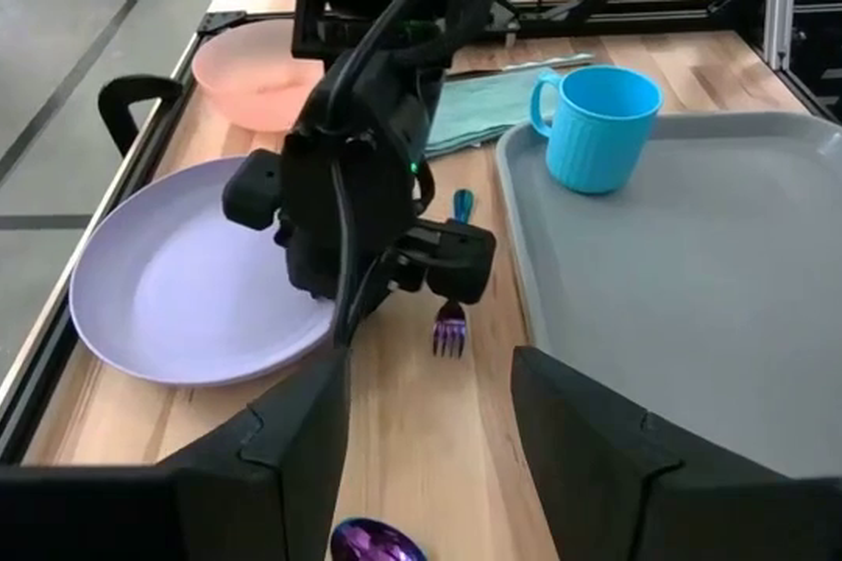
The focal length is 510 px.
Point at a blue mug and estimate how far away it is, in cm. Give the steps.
Pixel: (610, 102)
Endpoints: (564, 185), (609, 65)
Apparent span = sqrt((609 - 564)^2 + (185 - 65)^2) = 128 px
True span ≈ 11.6 cm
Depth = focal length * true span / apparent span = 510 * 11.6 / 128 = 46.2 cm
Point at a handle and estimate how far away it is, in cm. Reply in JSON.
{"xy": [134, 88], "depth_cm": 59.0}
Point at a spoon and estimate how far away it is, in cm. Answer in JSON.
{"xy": [375, 538], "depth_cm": 28.3}
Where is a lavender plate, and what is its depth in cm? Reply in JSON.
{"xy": [191, 312], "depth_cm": 41.9}
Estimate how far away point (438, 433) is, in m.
0.35
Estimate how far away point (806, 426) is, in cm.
33.4
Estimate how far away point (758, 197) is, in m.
0.48
